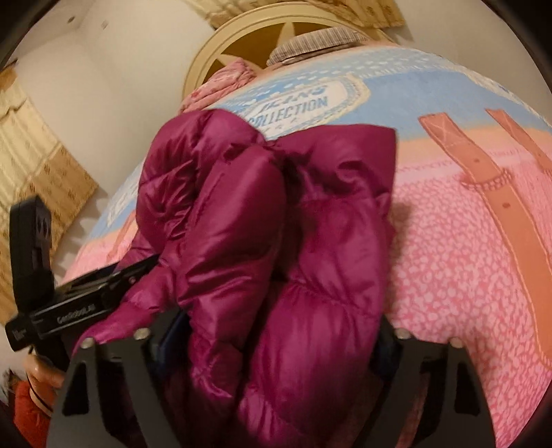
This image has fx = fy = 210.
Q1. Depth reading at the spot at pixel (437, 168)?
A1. ~0.123 m.

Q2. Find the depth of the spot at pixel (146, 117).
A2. ~1.729 m.

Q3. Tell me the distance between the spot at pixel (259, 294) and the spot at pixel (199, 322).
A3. ~0.027 m.

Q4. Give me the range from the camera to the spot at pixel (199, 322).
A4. ~0.075 m.

